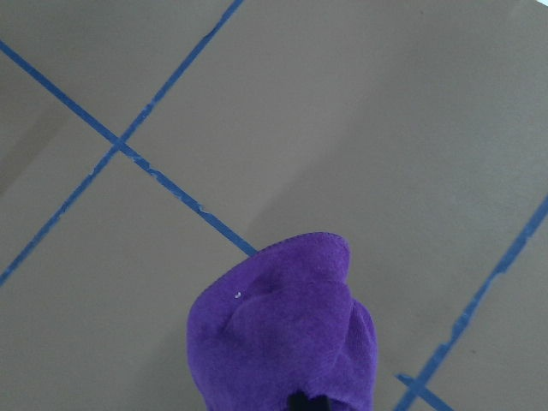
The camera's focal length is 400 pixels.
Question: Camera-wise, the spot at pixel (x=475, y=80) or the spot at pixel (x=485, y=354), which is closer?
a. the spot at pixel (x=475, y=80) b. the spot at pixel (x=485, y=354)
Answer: b

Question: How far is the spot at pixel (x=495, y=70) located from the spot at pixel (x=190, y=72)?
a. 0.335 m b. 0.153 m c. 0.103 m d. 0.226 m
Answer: a

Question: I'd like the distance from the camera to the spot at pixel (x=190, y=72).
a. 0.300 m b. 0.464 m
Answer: b

